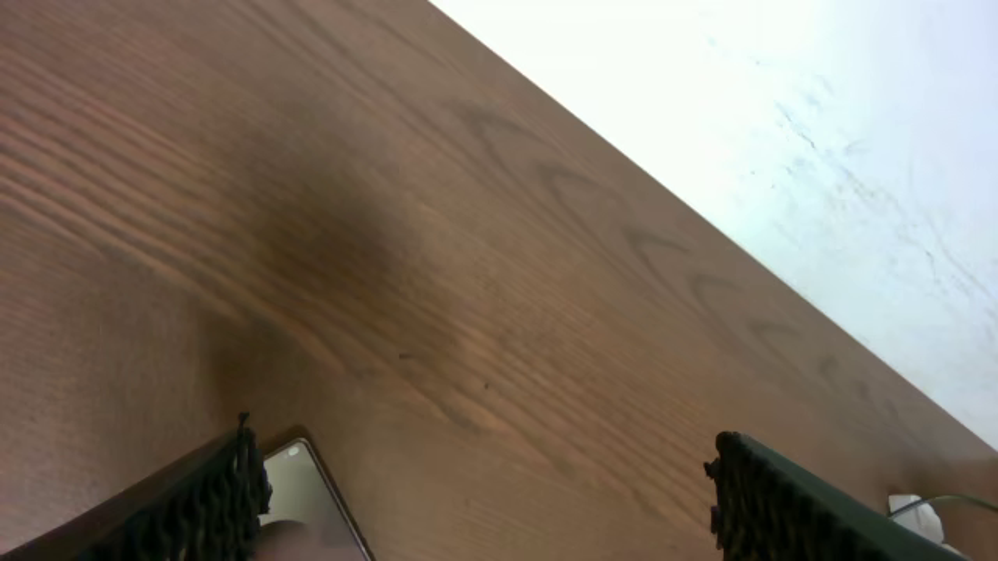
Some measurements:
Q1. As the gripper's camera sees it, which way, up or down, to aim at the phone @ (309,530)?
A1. Move the hand down.

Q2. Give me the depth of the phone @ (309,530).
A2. 25.6 cm or so.

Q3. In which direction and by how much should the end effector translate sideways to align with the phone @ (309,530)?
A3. 9.8 cm left, more or less.

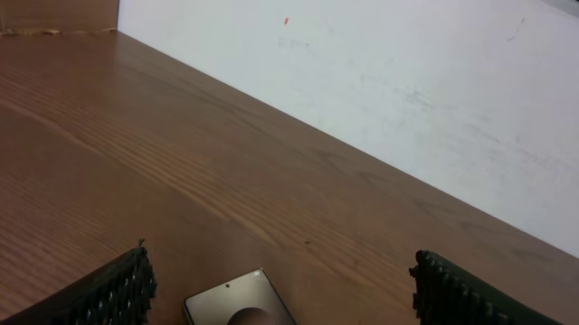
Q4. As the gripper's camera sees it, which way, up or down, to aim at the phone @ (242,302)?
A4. Move the hand down.

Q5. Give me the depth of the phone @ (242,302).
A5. 24.5 cm or so.

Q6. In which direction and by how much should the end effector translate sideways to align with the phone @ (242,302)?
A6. 4.1 cm left, more or less.

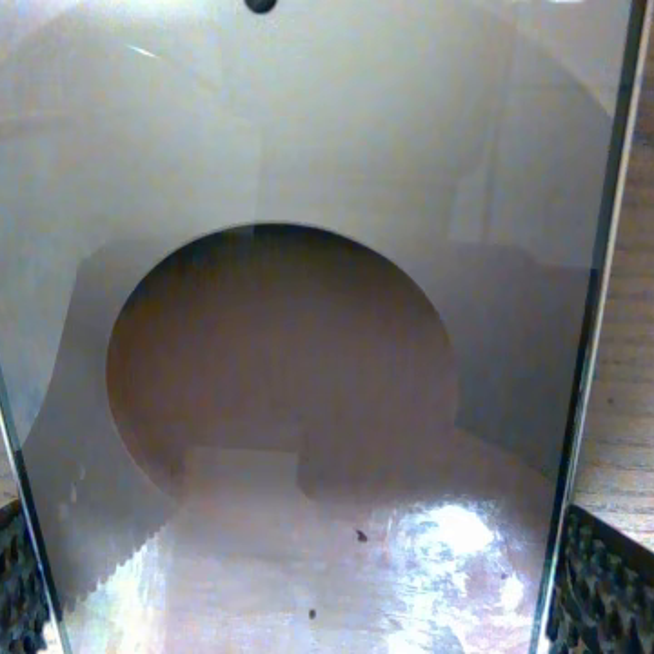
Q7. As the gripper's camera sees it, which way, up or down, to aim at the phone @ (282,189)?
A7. Move the hand up.

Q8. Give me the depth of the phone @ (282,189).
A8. 6.7 cm or so.

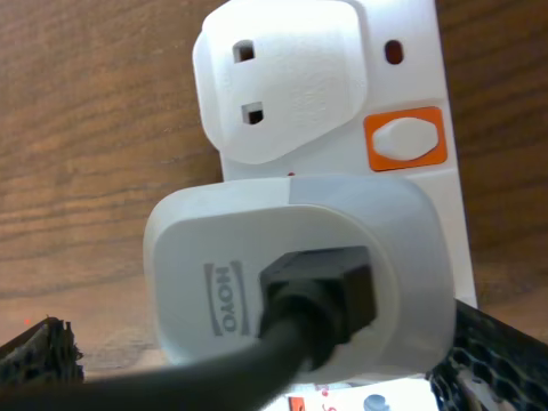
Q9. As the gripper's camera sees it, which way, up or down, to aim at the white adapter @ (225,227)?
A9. Move the hand up.

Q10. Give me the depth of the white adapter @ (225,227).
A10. 8.2 cm or so.

